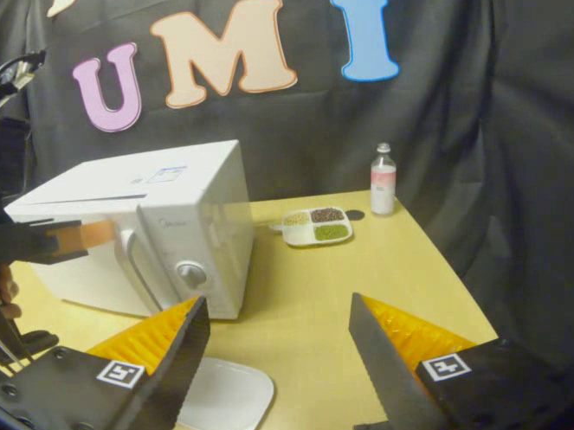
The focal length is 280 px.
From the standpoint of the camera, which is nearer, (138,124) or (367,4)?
(367,4)

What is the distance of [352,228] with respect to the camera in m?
0.61

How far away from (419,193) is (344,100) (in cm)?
38.4

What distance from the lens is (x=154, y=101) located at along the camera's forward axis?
640mm

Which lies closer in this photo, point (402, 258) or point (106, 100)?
point (402, 258)

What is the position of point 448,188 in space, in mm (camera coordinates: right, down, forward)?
(504, -82, 757)

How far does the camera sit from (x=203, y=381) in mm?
299

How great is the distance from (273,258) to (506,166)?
0.69 m

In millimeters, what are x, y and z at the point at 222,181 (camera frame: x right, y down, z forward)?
(-95, -56, 399)

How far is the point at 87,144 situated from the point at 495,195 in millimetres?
1308

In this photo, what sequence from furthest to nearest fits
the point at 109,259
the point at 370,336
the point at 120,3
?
the point at 120,3
the point at 109,259
the point at 370,336

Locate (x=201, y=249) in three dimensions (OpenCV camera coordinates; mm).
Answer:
(-103, 49, 322)

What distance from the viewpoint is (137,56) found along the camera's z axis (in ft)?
1.85

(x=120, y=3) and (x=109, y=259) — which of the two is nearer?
(x=109, y=259)

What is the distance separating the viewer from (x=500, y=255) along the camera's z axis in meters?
0.69

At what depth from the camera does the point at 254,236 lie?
2.030 feet

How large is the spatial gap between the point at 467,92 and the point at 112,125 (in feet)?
3.46

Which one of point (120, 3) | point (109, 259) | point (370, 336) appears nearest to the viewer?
point (370, 336)

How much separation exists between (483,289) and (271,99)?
0.99 metres

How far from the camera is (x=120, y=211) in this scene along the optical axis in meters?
0.29

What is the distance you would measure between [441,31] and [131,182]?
0.81 m

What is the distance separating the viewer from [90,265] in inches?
13.48

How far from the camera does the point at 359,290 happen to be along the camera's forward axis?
442 mm
